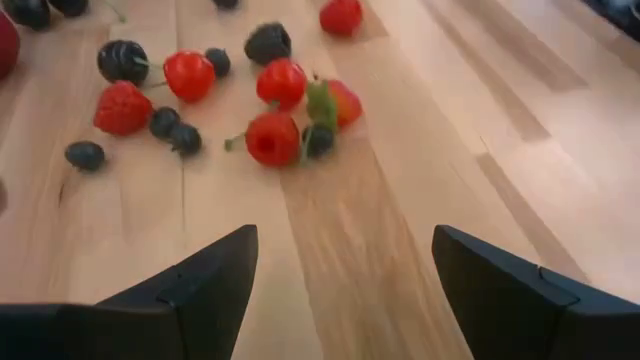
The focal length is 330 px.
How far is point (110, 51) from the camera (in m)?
0.168
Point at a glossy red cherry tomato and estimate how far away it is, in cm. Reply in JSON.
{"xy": [190, 74], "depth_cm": 16.3}
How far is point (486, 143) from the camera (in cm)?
15.5
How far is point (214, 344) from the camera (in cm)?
7.2
